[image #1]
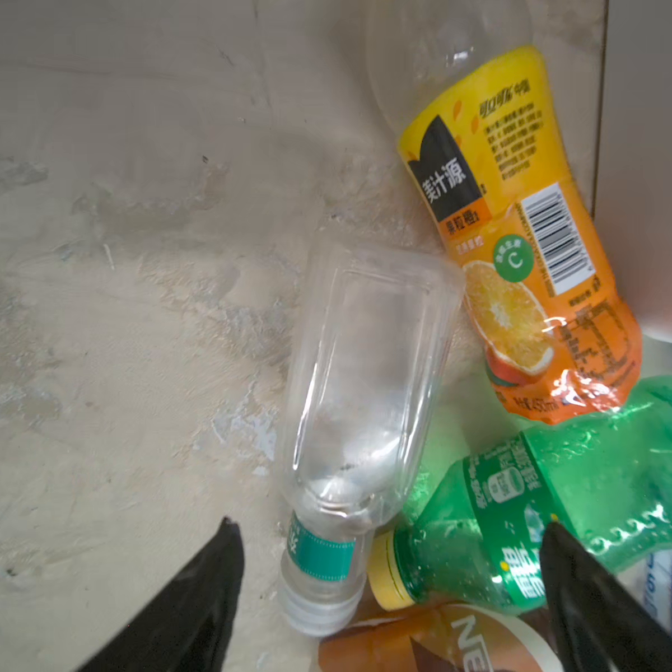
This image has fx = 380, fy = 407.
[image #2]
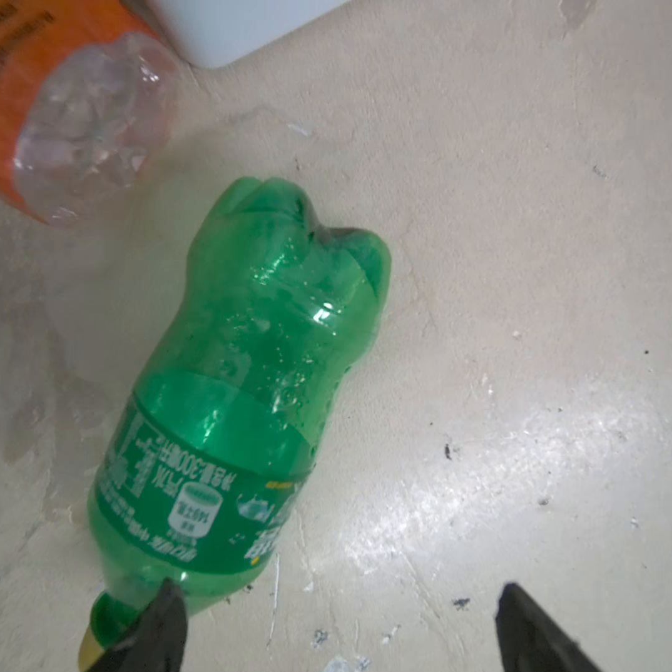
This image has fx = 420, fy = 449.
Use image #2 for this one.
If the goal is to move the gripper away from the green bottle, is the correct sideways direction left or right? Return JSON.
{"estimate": "right"}
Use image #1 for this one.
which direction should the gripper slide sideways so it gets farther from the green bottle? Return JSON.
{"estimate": "left"}
